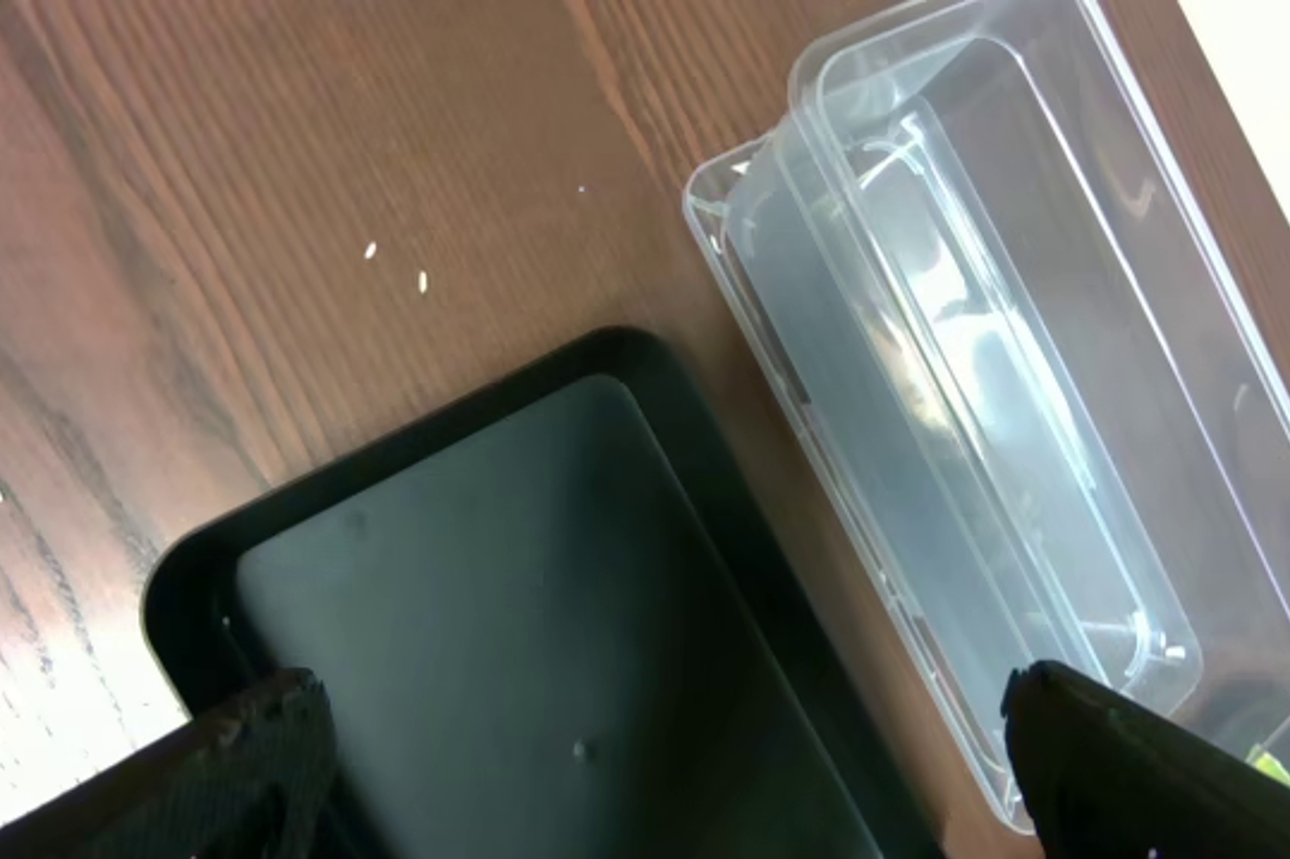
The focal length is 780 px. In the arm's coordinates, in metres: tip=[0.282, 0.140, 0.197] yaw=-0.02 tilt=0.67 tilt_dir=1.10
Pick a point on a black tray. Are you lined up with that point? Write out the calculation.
Black tray: at (518, 575)
Where the gripper would land if lowered straight down: (477, 592)
Error right in the picture ≈ 0.014 m
Error up in the picture ≈ 0.006 m
Picture right, in the arm's axes = (cos(yaw), sin(yaw)) = (cos(-0.02), sin(-0.02)) = (1.000, -0.020)
Picture up, in the arm's axes = (-sin(yaw), cos(yaw)) = (0.020, 1.000)
Move = error right · picture right + error up · picture up = 0.014 · (1.000, -0.020) + 0.006 · (0.020, 1.000) = (0.014, 0.006) m
Goal = tip + move = (0.282, 0.140) + (0.014, 0.006) = (0.296, 0.146) m
Length of the move = √(0.014² + 0.006²) = 0.015 m
Lined up (within 0.02 m)? 0.015 < 0.02, so yes
